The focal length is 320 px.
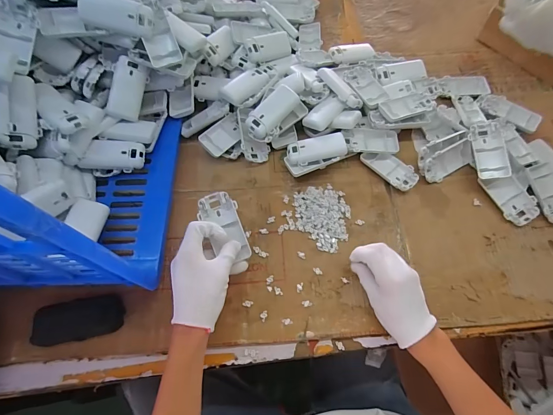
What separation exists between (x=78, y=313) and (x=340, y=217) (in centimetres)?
39.5

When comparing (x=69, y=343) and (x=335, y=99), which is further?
(x=335, y=99)

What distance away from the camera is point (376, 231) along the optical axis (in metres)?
0.48

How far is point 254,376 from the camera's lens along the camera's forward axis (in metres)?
0.93

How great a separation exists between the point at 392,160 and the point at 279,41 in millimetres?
303

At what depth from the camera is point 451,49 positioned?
631 mm

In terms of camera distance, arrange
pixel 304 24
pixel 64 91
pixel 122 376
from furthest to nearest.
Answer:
pixel 304 24 → pixel 64 91 → pixel 122 376

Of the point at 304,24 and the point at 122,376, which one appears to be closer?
the point at 122,376

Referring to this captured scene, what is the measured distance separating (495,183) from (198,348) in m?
0.49

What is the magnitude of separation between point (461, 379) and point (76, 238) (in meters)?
0.44

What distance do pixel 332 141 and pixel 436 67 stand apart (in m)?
0.30

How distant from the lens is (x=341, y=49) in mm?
607

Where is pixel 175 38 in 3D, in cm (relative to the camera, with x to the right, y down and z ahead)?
(-14.6, -24.7, 47.1)

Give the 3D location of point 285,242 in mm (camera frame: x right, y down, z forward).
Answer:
(15, 53, 484)

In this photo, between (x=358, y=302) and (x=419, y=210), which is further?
(x=419, y=210)

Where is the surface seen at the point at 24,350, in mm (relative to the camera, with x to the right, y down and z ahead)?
(-332, 189, 436)

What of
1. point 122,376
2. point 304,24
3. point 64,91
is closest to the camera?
point 122,376

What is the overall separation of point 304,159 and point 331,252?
0.504 ft

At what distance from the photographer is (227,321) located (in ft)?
1.47

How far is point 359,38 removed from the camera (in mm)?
660

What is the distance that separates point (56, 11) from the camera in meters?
0.45

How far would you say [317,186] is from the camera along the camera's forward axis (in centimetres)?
51.4

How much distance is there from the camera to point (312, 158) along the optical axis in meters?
0.51
